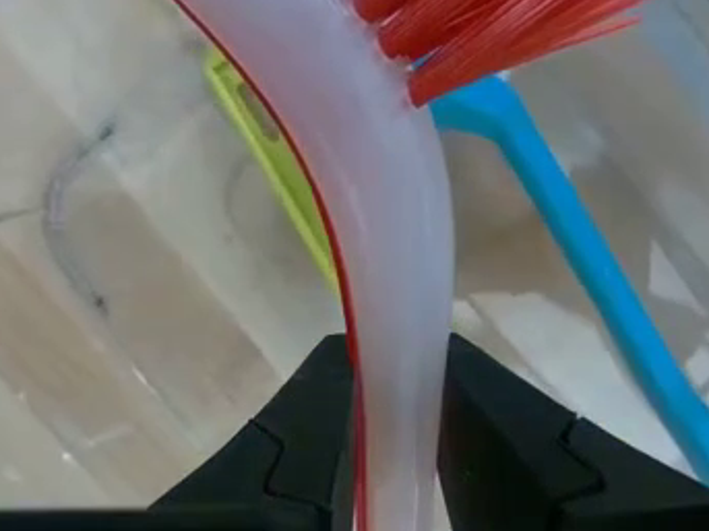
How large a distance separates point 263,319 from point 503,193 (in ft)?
0.255

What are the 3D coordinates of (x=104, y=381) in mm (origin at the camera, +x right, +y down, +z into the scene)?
(-79, 37, 211)

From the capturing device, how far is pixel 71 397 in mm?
214

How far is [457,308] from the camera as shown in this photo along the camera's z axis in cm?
19.0

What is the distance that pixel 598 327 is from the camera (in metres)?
0.185

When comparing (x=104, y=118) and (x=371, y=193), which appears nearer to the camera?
(x=371, y=193)

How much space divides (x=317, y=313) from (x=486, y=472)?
122 mm

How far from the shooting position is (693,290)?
18.0cm

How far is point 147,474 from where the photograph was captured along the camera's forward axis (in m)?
0.216

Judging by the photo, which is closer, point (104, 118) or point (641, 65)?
point (641, 65)

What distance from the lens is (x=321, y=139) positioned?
9.0 centimetres

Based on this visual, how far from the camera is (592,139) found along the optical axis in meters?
0.176

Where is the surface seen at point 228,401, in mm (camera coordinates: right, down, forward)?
(-39, 42, 206)

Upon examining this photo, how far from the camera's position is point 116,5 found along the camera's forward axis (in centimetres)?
18.6

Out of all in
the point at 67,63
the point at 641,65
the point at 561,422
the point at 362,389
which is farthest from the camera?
the point at 67,63

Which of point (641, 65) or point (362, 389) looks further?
point (641, 65)

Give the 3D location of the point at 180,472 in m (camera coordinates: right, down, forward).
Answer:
(-0.056, 0.066, 0.214)

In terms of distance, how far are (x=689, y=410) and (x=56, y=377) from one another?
18.8 cm

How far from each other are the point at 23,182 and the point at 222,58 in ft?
0.241

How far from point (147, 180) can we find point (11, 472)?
113 mm

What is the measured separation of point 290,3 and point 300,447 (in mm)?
55

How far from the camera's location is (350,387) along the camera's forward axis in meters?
0.085

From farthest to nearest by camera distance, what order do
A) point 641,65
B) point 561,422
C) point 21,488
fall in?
point 21,488
point 641,65
point 561,422
